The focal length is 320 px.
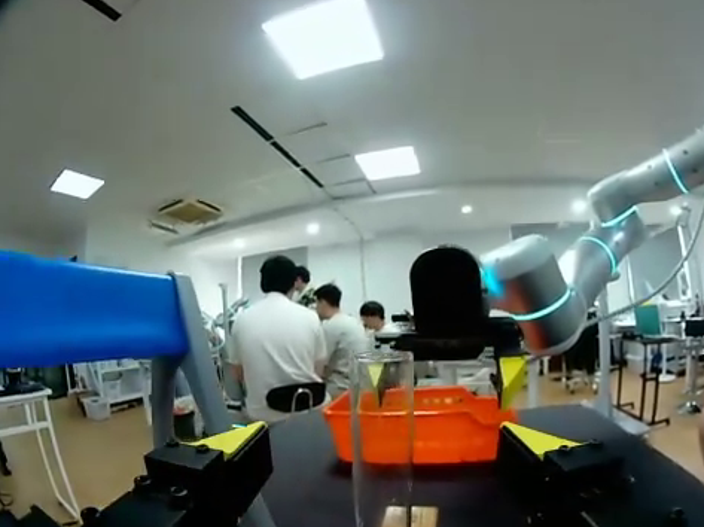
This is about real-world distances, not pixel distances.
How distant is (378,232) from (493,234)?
2.001 m

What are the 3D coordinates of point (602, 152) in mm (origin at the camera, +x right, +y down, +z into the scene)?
(2661, -1368, 2526)

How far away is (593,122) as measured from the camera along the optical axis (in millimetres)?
2088

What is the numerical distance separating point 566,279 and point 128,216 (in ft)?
15.675

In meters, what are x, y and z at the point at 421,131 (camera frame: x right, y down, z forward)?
(0.603, -1.221, 2.666)

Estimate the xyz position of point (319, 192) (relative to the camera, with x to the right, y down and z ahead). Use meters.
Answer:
(-0.419, -0.901, 3.937)

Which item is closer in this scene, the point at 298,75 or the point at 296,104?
the point at 298,75

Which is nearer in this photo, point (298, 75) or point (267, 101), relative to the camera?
point (298, 75)

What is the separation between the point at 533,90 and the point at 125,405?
18.534 ft

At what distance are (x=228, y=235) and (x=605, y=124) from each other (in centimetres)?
518.8

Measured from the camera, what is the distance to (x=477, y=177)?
360.3cm

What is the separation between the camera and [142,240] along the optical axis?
4350 millimetres

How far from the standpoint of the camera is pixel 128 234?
4.093 metres

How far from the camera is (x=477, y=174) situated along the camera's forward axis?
11.541 ft

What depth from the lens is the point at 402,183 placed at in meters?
3.819

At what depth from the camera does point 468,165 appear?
10.833ft

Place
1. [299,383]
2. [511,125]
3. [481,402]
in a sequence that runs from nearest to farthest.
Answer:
[481,402]
[299,383]
[511,125]

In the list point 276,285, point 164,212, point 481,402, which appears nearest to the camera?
point 481,402

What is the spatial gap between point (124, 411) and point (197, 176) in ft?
9.884

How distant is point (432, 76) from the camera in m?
1.938

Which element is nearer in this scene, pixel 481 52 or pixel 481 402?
pixel 481 402

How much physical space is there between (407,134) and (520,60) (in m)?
1.286

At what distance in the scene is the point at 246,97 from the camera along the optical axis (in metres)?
2.035
